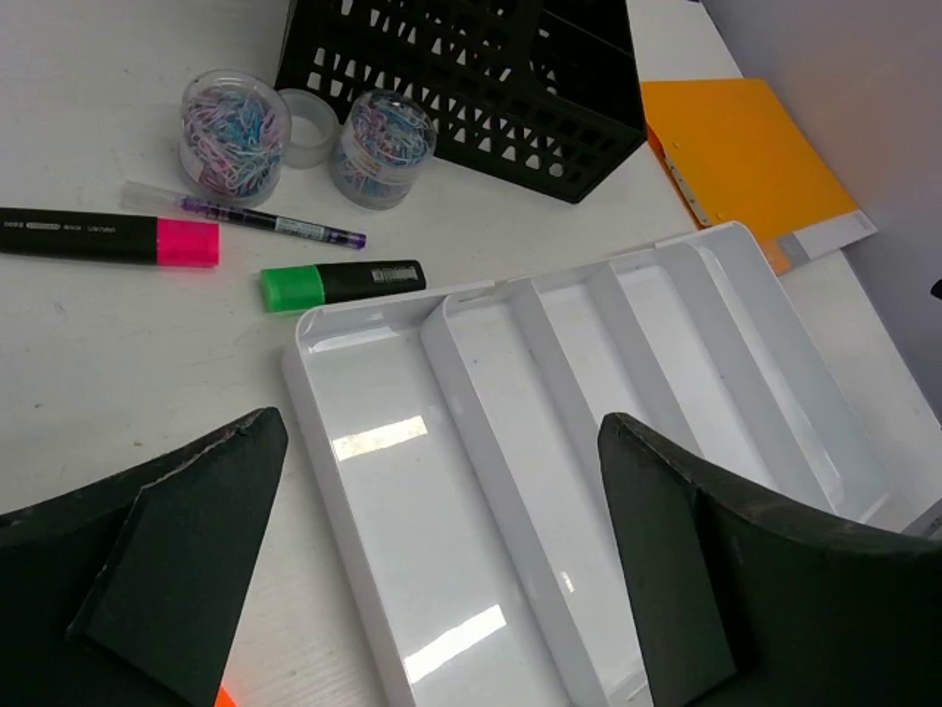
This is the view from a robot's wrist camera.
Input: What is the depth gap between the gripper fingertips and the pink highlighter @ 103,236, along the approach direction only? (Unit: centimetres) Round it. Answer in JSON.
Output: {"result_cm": 16}
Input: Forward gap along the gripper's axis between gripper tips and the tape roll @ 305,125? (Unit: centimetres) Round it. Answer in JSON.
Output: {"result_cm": 29}
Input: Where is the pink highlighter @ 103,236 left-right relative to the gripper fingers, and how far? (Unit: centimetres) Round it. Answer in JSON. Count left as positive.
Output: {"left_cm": 18}
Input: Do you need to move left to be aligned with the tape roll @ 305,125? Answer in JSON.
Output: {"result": true}
